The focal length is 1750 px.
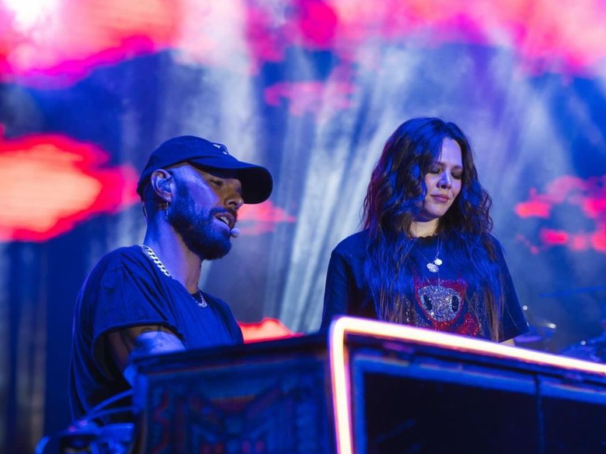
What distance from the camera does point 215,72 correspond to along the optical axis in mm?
10802

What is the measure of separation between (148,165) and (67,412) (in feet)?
16.5

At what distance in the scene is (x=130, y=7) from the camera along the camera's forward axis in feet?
33.9

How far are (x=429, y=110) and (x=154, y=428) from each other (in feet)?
29.9

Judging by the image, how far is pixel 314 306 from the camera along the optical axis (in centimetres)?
1107

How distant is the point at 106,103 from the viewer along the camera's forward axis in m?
10.3

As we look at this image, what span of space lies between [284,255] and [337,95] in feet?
3.72

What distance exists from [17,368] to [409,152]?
14.2 ft

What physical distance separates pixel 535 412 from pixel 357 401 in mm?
641

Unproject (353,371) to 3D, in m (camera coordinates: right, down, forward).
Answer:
(0.07, 0.21, 2.49)

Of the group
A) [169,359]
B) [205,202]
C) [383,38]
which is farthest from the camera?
[383,38]

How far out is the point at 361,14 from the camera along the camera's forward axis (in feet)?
37.6

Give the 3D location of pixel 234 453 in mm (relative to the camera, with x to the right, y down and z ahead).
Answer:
(-105, 347, 2682)

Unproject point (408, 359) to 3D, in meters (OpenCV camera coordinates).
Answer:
(0.16, 0.20, 2.63)

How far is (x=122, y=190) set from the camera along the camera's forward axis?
33.7ft

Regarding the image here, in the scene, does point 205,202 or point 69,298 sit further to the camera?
point 69,298

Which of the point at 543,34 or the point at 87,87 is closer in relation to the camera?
the point at 87,87

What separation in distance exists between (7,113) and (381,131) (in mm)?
2823

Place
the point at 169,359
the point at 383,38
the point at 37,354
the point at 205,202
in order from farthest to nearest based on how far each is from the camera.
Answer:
the point at 383,38, the point at 37,354, the point at 205,202, the point at 169,359

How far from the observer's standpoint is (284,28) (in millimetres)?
11117

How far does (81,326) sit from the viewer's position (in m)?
4.21

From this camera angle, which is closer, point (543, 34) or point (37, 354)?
point (37, 354)

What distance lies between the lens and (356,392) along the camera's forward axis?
2.48 meters
